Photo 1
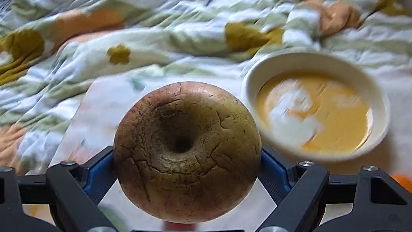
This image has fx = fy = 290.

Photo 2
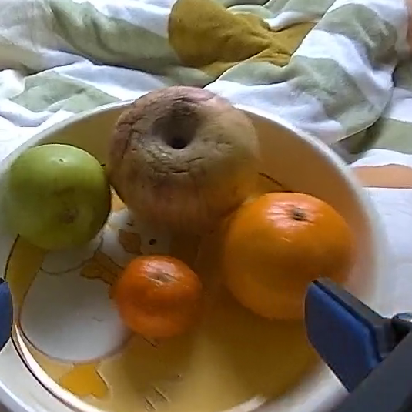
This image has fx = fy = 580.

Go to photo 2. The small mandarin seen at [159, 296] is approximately 3.7 centimeters in width.
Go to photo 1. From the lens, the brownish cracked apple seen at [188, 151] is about 11.6 centimeters away.
